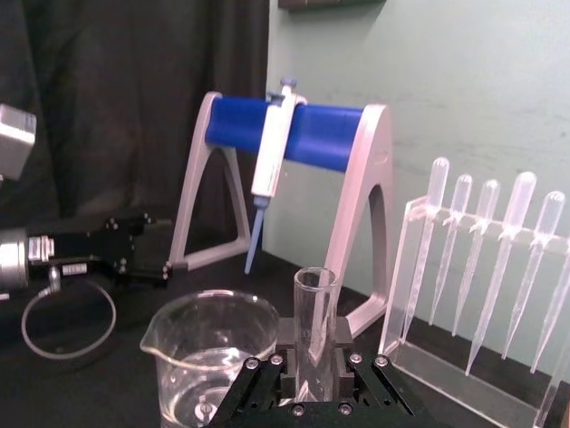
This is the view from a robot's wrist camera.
[request] Out of pixel (101,206) and pixel (62,419), which is closer in?
A: pixel (101,206) B: pixel (62,419)
[reply] B
[request] Measure how far pixel (296,46) and pixel (260,335) are from each other.
A: 0.783 m B: 1.545 m C: 3.048 m
[reply] A
[request] which one is more distant pixel (217,166) or pixel (260,335)
A: pixel (217,166) B: pixel (260,335)
[reply] A
[request] How far away from the viewer does pixel (297,29) sit?
A: 0.868 m B: 1.892 m
[reply] A
[request] depth from camera for pixel (423,211)
A: 0.616 m B: 0.348 m
[reply] B
[request] what is distance of pixel (296,46) to the camera
A: 1.849 m B: 0.880 m C: 3.884 m
[reply] B
